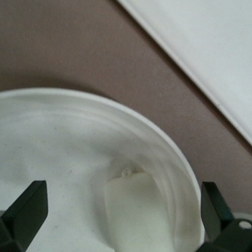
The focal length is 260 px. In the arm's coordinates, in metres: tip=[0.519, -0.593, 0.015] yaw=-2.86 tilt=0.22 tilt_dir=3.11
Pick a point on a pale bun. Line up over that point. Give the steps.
Pale bun: at (134, 210)
Where the gripper would land: (123, 197)
Offset right in the image ≈ 0.005 m
Offset up in the image ≈ -0.002 m
Image right, in the arm's axes = (cos(yaw), sin(yaw)) = (cos(-2.86), sin(-2.86)) = (-0.961, -0.278)
Image up, in the arm's axes = (-sin(yaw), cos(yaw)) = (0.278, -0.961)
Move = offset right * image right + offset up * image up = 0.005 * (-0.961, -0.278) + (-0.002) * (0.278, -0.961) = (-0.005, 0.001) m
Target = tip + move = (0.519, -0.593) + (-0.005, 0.001) = (0.514, -0.592) m
Distance to move = sqrt((-0.005)^2 + 0.001^2) = 0.005 m
Already lined up (within 0.02 m)? 0.005 < 0.02, so yes
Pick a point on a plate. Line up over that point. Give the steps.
Plate: at (23, 135)
Where the gripper would land: (123, 197)
Offset right in the image ≈ -0.057 m
Offset up in the image ≈ 0.043 m
Image right, in the arm's axes = (cos(yaw), sin(yaw)) = (cos(-2.86), sin(-2.86)) = (-0.961, -0.278)
Image up, in the arm's axes = (-sin(yaw), cos(yaw)) = (0.278, -0.961)
Move = offset right * image right + offset up * image up = -0.057 * (-0.961, -0.278) + 0.043 * (0.278, -0.961) = (0.067, -0.025) m
Target = tip + move = (0.519, -0.593) + (0.067, -0.025) = (0.586, -0.618) m
Distance to move = sqrt(0.067^2 + (-0.025)^2) = 0.072 m
Already lined up (within 0.02 m)? 0.072 >= 0.02, so no
